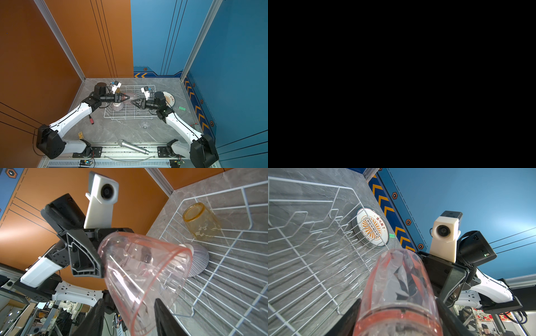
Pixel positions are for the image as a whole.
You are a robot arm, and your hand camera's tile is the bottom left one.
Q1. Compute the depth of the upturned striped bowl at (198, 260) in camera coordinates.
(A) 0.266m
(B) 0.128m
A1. A

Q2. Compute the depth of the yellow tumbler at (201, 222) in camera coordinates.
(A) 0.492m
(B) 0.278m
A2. B

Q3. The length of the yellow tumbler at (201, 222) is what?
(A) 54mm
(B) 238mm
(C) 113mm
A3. C

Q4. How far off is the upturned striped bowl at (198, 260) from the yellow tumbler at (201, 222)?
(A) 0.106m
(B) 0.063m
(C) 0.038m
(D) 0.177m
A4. A

